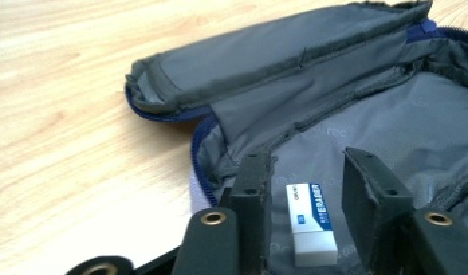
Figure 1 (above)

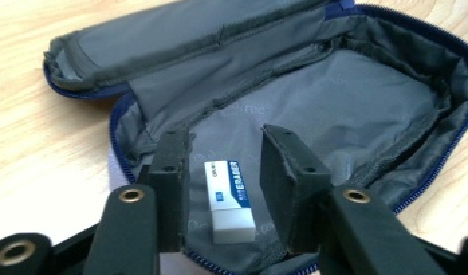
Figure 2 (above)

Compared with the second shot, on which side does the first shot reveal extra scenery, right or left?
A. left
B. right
A

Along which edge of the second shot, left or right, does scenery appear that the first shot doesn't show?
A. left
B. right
B

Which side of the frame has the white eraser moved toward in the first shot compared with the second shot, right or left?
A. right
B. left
A

